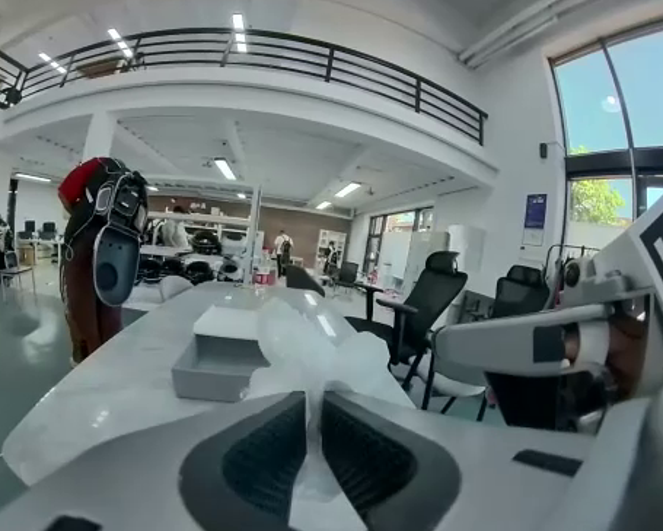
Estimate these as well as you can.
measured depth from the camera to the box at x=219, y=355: 39 centimetres
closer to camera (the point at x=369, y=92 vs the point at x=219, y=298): The point at x=219, y=298
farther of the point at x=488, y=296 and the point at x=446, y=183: The point at x=446, y=183
